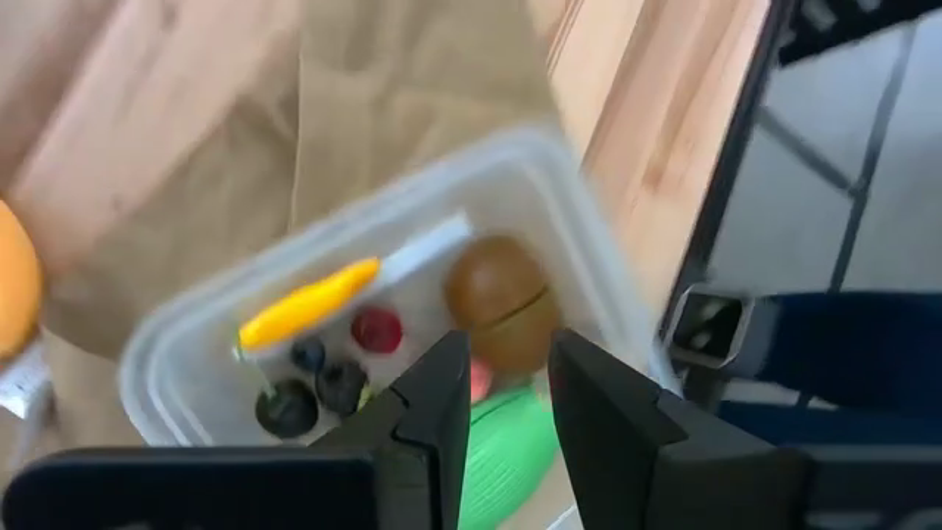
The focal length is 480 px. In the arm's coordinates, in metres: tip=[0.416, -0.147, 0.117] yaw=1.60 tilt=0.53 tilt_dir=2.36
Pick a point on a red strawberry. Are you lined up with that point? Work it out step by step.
Red strawberry: pixel (377, 329)
Going straight down, the gripper lands at: (392, 312)
Offset right in the picture: about -0.007 m
Offset up in the picture: about -0.008 m
Picture right, in the arm's axes = (cos(yaw), sin(yaw)) = (cos(1.60), sin(1.60)) = (-0.029, 1.000)
Picture up, in the arm's axes = (-sin(yaw), cos(yaw)) = (-1.000, -0.029)
Move = offset right * picture right + offset up * picture up = -0.007 * (-0.029, 1.000) + (-0.008) * (-1.000, -0.029) = (0.008, -0.007) m
Target = tip + move = (0.416, -0.147) + (0.008, -0.007) = (0.424, -0.154) m
Length of the move = sqrt(0.008^2 + (-0.007)^2) = 0.011 m
Lined up (within 0.02 m)? 0.011 < 0.02, so yes
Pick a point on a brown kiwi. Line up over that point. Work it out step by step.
Brown kiwi: pixel (498, 289)
Going straight down, the gripper lands at: (392, 312)
Offset right in the picture: about 0.037 m
Offset up in the picture: about 0.011 m
Picture right, in the arm's axes = (cos(yaw), sin(yaw)) = (cos(1.60), sin(1.60)) = (-0.029, 1.000)
Picture up, in the arm's axes = (-sin(yaw), cos(yaw)) = (-1.000, -0.029)
Move = offset right * picture right + offset up * picture up = 0.037 * (-0.029, 1.000) + 0.011 * (-1.000, -0.029) = (-0.012, 0.037) m
Target = tip + move = (0.416, -0.147) + (-0.012, 0.037) = (0.404, -0.110) m
Length of the move = sqrt((-0.012)^2 + 0.037^2) = 0.039 m
Lined up already (within 0.02 m)? 0.039 >= 0.02, so no
